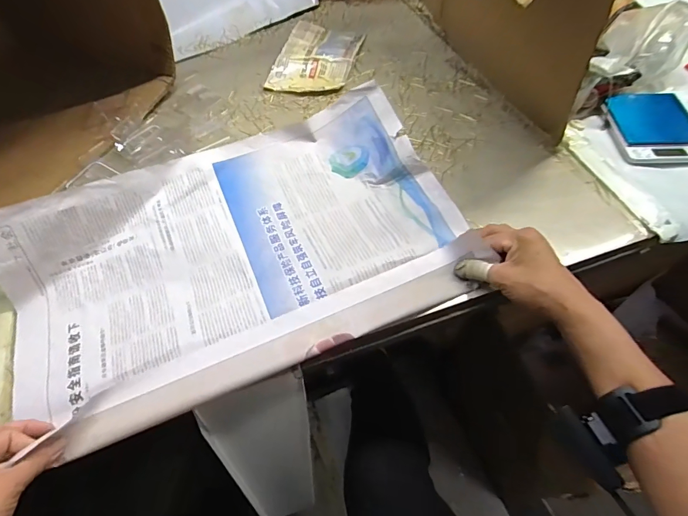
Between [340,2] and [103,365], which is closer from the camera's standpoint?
[103,365]

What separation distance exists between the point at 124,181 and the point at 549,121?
57.5 centimetres

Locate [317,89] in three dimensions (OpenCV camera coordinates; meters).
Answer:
(-0.046, -0.285, 0.667)

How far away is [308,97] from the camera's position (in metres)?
0.668

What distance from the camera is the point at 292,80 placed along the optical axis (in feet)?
2.279

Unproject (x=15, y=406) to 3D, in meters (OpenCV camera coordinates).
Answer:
(-0.345, 0.155, 0.395)

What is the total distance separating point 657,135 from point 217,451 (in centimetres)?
71.0

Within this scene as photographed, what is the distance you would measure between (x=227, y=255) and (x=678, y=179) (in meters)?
0.604

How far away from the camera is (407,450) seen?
52.8cm

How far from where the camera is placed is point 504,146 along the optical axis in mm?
587

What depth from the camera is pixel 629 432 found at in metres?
0.340

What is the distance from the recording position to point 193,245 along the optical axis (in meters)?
0.492

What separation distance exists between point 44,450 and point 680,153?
2.683 feet

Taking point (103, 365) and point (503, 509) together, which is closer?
point (103, 365)

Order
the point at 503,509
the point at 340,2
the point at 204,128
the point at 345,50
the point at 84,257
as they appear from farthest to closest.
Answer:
the point at 503,509, the point at 340,2, the point at 345,50, the point at 204,128, the point at 84,257

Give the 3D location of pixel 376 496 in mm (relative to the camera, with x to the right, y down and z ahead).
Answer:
(41, 315, 527)

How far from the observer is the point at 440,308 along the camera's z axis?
0.455m

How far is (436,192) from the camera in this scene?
52.0 cm

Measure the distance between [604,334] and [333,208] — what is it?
0.323m

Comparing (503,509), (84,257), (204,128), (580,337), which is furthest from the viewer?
(503,509)

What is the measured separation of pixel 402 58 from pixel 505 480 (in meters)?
1.020

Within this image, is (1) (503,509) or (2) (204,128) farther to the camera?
(1) (503,509)

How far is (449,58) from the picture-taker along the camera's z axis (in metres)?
0.718
